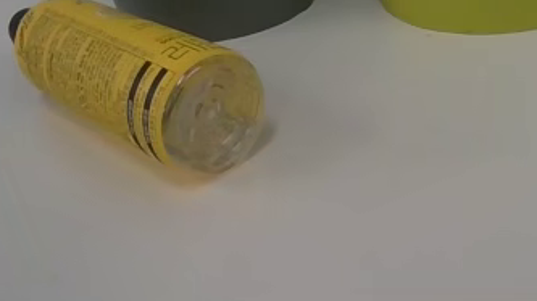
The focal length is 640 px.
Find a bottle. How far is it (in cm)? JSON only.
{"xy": [136, 82], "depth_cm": 28.8}
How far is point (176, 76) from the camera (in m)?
0.277
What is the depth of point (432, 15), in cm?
42.2
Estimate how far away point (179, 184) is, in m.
0.314
